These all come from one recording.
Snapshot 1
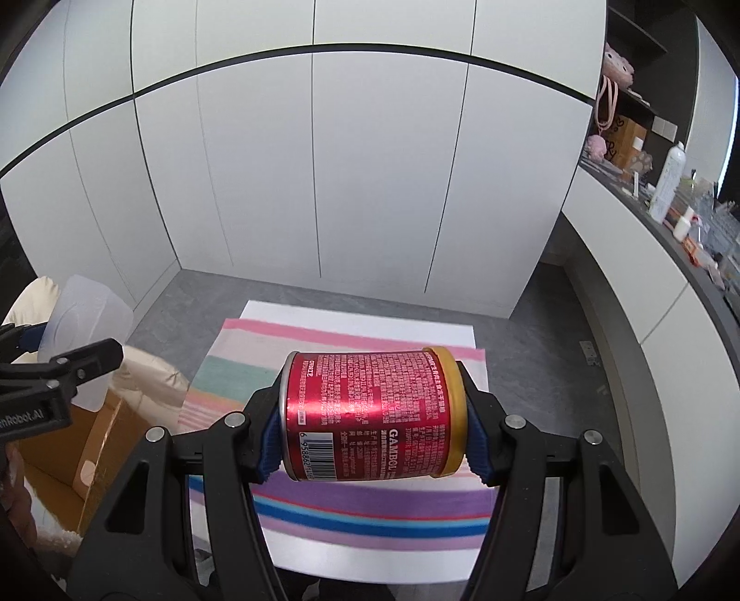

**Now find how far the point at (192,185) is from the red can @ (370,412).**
132.1 cm

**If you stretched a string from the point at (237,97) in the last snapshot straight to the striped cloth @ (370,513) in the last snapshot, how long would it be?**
118.9 cm

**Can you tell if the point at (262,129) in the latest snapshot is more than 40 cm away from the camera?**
Yes

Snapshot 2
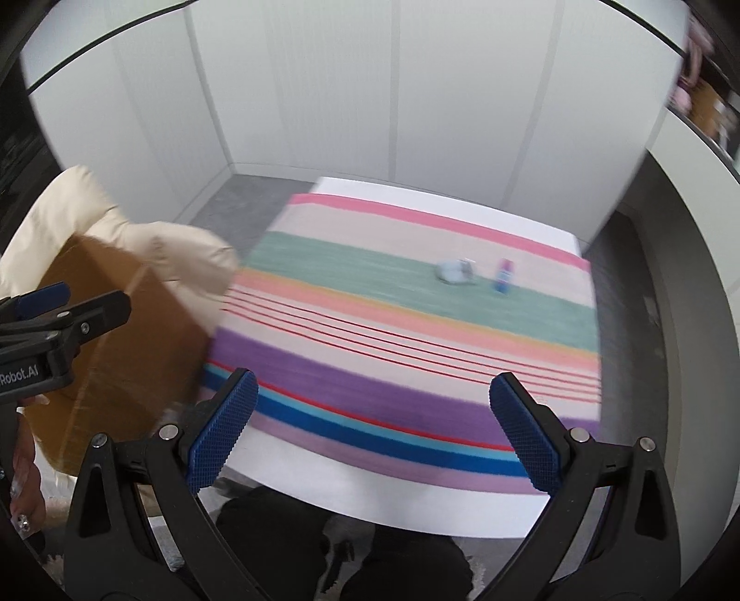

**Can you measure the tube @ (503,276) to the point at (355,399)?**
28.2 cm

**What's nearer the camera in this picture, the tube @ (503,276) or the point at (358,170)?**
The tube @ (503,276)

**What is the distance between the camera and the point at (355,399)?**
32.9 cm

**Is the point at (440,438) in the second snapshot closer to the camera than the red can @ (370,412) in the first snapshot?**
No

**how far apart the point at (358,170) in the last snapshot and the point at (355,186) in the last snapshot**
65.6 cm

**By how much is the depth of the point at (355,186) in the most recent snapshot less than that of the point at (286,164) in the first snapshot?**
37.8 cm

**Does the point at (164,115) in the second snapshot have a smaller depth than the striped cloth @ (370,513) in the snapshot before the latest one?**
No

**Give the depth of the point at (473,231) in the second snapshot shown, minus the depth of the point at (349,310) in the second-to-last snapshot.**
-78.4 cm

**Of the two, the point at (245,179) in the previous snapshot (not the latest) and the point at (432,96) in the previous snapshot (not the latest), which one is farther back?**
The point at (245,179) in the previous snapshot (not the latest)

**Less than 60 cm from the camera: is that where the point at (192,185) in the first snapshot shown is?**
No

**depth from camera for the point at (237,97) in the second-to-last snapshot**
73.9 cm

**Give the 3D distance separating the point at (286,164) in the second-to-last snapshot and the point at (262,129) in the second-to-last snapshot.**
16.2 cm

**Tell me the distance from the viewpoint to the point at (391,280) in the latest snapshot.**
41.8 cm

